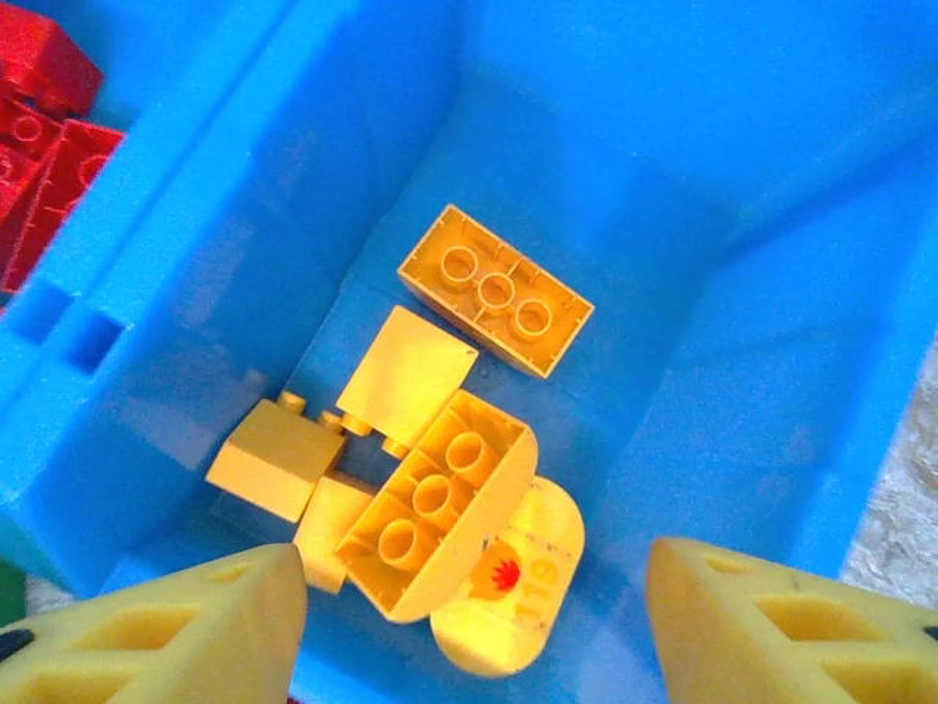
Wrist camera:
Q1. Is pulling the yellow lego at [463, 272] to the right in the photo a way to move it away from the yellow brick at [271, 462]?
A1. yes

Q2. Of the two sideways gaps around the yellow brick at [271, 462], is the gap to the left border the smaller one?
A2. yes

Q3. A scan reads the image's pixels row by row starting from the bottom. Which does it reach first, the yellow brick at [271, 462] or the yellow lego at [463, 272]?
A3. the yellow brick

